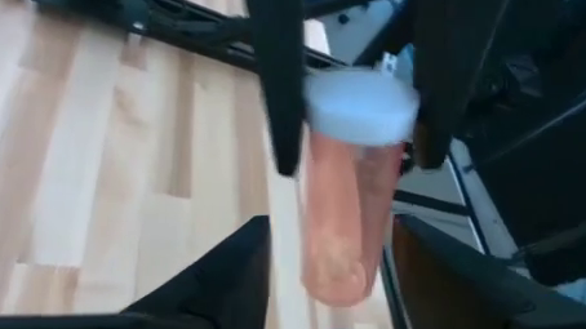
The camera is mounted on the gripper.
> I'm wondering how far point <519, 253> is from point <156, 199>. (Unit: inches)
88.7
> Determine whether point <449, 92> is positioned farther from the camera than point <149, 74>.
no
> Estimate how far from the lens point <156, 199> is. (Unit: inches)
15.6
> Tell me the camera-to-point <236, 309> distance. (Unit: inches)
2.7
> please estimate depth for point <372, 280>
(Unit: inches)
4.5
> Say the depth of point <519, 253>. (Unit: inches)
85.6
